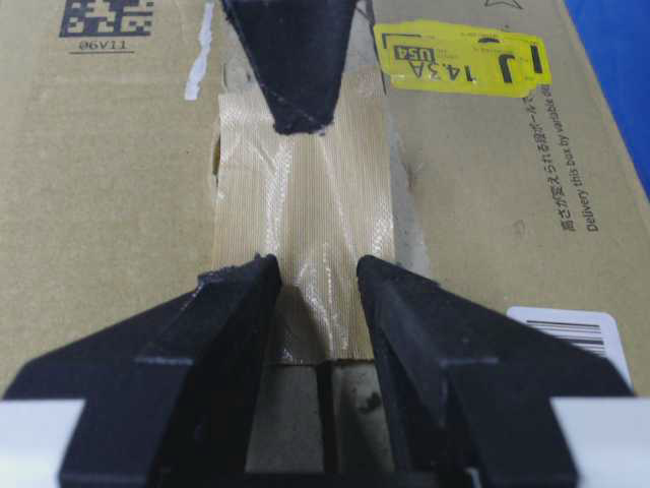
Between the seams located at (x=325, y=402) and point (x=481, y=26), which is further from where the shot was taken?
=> point (x=481, y=26)
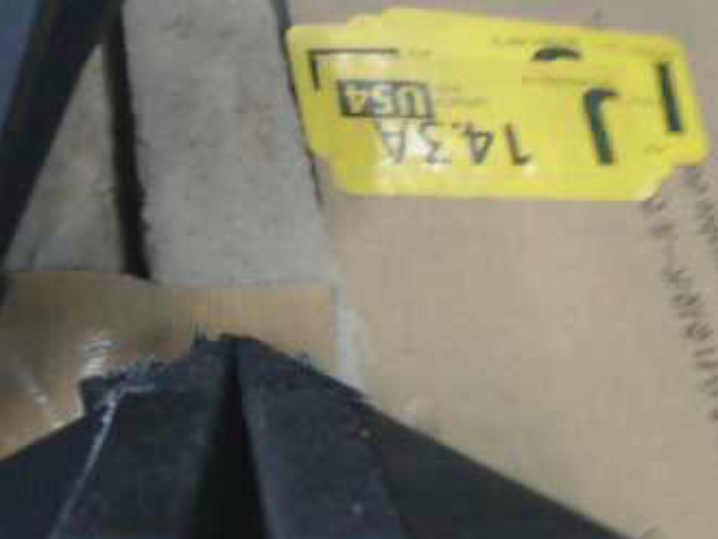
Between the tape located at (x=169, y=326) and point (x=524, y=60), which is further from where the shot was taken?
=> point (x=524, y=60)
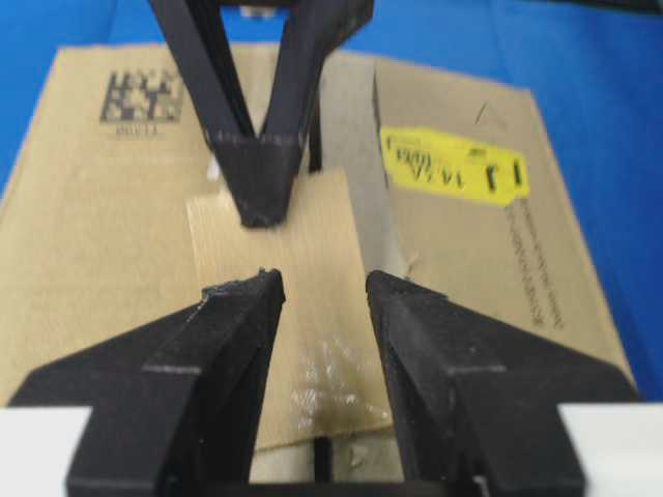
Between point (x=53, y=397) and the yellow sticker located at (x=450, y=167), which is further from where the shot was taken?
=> yellow sticker located at (x=450, y=167)
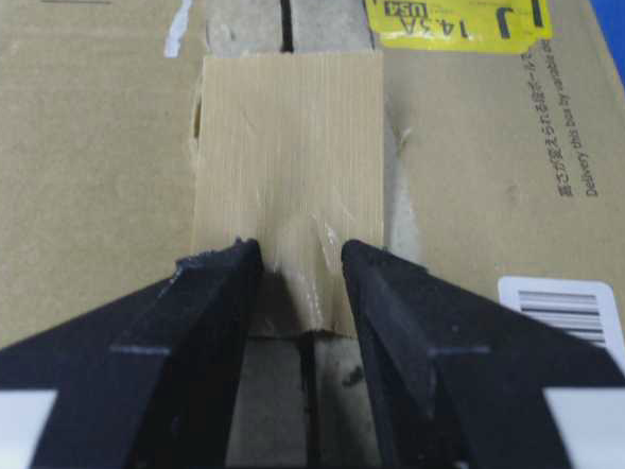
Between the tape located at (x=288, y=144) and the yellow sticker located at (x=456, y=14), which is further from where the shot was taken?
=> yellow sticker
